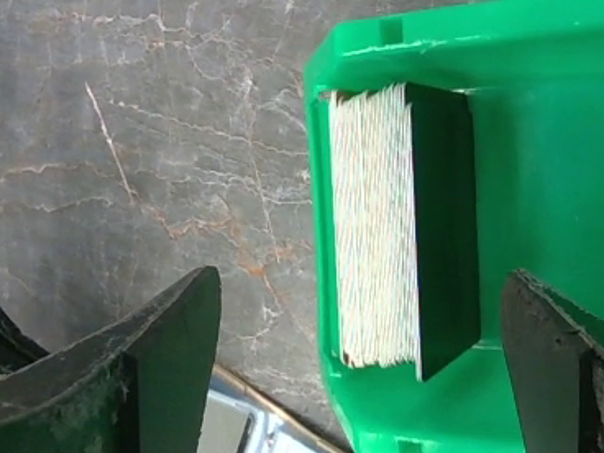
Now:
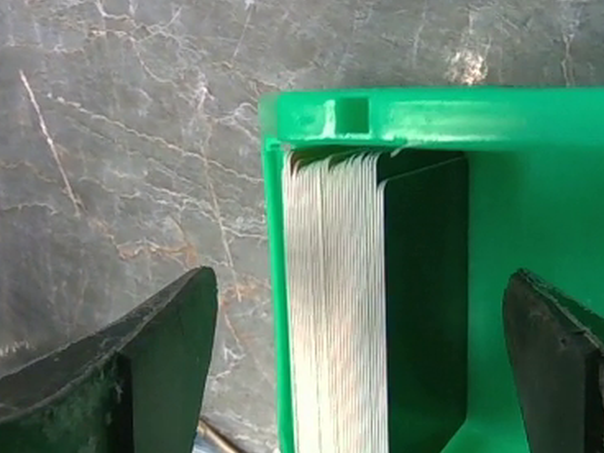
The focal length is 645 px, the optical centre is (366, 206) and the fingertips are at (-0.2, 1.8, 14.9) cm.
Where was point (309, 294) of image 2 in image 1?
[352, 208]
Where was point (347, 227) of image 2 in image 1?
[382, 142]
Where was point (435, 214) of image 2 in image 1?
[449, 145]
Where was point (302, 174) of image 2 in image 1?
[345, 106]
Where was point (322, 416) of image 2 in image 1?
[364, 307]
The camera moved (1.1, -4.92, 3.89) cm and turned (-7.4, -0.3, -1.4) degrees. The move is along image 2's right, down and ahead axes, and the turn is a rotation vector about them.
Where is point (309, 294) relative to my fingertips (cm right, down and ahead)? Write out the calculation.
Match in image 1: (352, 208)
Lens distortion: small
With the camera's turn undone = (352, 208) rotated by (7.4, 0.3, 1.4) degrees = (356, 124)
Shift in y = 124 - 294 = -170 px
Pixels from centre = 124 - 206 = -82 px
Depth = (focal length × move down - pixels from centre × move ahead) / shift = (645 × (-4.92) - (-82) × 3.89) / (-170) = (-3173.4 - (-318.98)) / (-170) = -2854.42 / (-170) = 16.8 cm
Right of the camera = (x - centre x) × depth / focal length = (309 - 366) × 16.8 / 645 = -1.5 cm
Down from the camera = (y - centre y) × depth / focal length = (294 - 206) × 16.8 / 645 = 2.3 cm
From the fingertips = (right, down, depth) - fingertips = (-1.5, 2.3, 16.8) - (-0.2, 1.8, 14.9) = (-1.3, 0.5, 1.9) cm
Between the fingers? maybe
